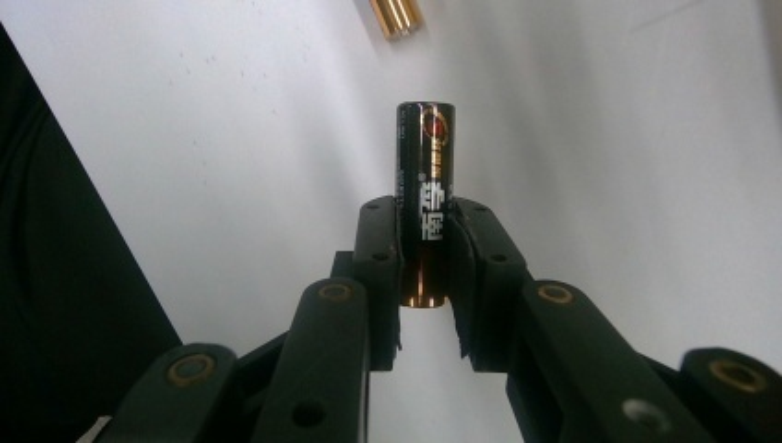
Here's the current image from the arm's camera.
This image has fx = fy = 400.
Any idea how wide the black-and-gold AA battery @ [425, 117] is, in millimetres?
14 millimetres.

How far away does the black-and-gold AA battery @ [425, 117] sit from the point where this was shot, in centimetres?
9.7 centimetres.

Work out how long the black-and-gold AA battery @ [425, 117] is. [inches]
2.1 inches.

